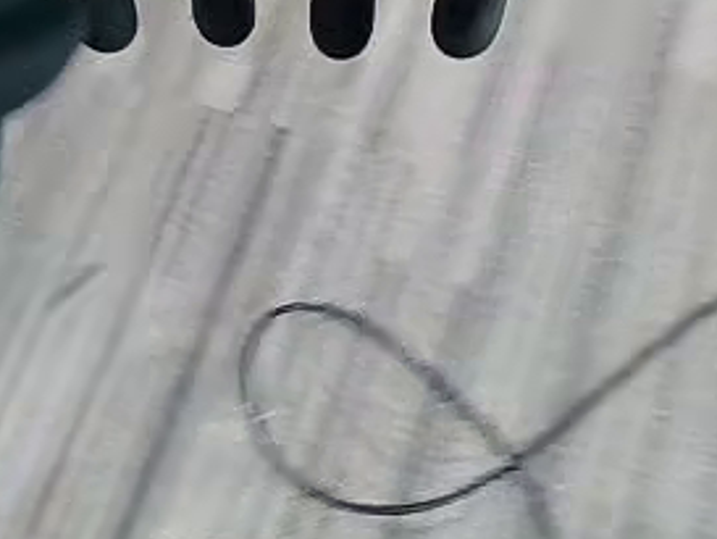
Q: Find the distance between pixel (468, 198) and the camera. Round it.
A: 65 centimetres.
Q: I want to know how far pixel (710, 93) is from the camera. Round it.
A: 65 centimetres.
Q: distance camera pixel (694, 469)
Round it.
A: 59 centimetres.
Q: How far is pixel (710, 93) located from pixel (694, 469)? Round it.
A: 28 centimetres.
